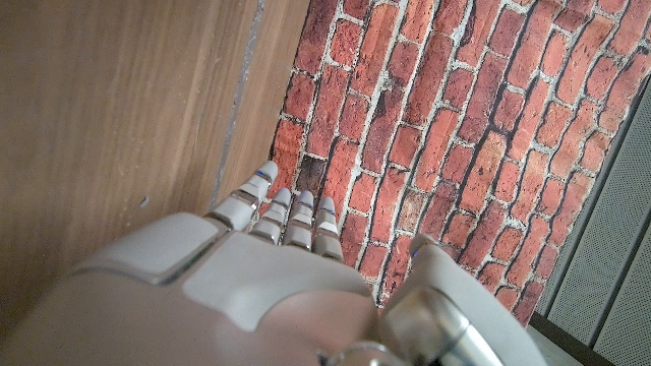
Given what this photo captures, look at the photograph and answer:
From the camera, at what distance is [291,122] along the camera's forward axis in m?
0.50

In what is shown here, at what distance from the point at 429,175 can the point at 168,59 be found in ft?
1.79

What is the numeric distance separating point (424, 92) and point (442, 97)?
44 millimetres

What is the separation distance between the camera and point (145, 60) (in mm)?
112

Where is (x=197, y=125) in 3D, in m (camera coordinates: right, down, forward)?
(-0.103, -0.047, 0.178)

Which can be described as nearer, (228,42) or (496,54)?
(228,42)

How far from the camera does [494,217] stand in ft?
1.89

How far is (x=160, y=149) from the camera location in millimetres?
142

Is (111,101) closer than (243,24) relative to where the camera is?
Yes

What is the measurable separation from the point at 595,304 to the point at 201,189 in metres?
1.64

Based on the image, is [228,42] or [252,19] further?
[252,19]

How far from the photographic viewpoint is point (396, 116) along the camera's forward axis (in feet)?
1.74

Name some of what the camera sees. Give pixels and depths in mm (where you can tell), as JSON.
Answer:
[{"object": "red brick wall", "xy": [448, 122], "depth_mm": 533}, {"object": "wooden table", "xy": [112, 112], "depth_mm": 103}, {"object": "plain grey panel", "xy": [615, 233]}]

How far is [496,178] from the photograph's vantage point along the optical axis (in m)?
0.56

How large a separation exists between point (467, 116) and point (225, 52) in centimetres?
53.8

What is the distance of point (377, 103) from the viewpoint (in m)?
0.52

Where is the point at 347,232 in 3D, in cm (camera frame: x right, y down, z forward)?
(4.3, 9.1, 54.4)

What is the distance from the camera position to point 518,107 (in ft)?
1.77
